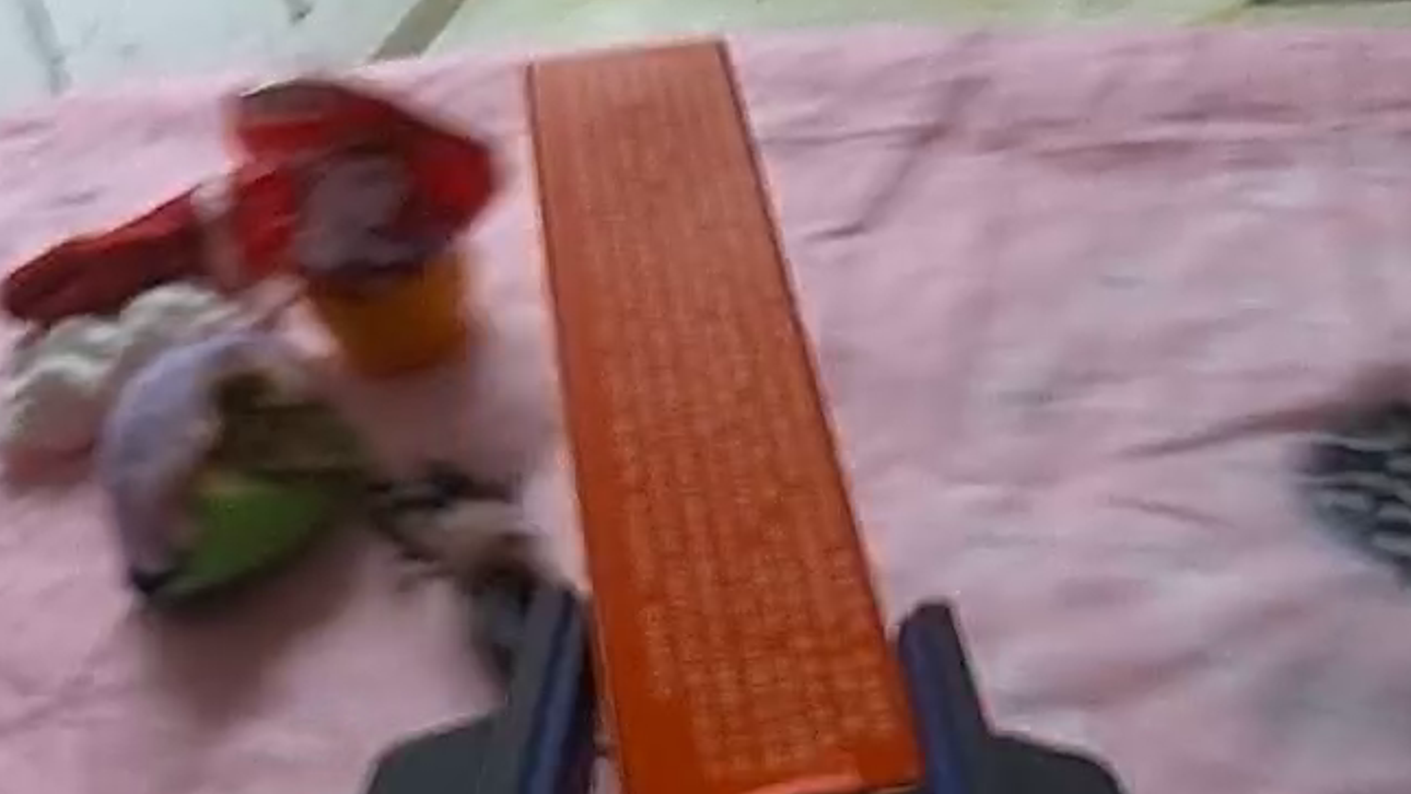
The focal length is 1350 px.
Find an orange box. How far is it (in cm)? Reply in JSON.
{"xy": [758, 707], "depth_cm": 9.9}
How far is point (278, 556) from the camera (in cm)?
25.2
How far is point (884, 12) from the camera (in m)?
2.156
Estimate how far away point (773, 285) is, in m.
0.125
